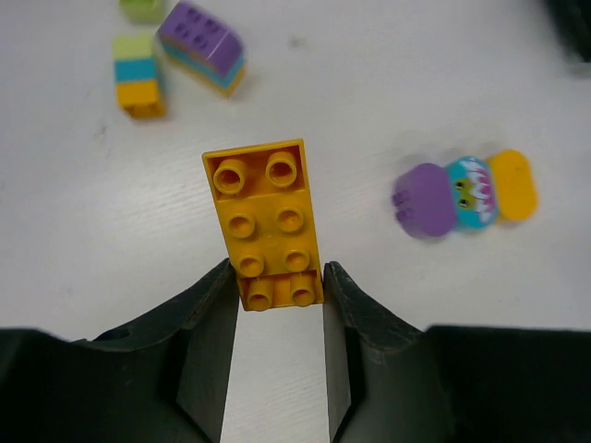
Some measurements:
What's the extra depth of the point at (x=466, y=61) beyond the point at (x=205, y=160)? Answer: Looks like 23.3 cm.
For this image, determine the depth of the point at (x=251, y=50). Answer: I'd estimate 33.0 cm.
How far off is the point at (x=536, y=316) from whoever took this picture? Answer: Around 33.3 cm.
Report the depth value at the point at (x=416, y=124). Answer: The depth is 33.8 cm.
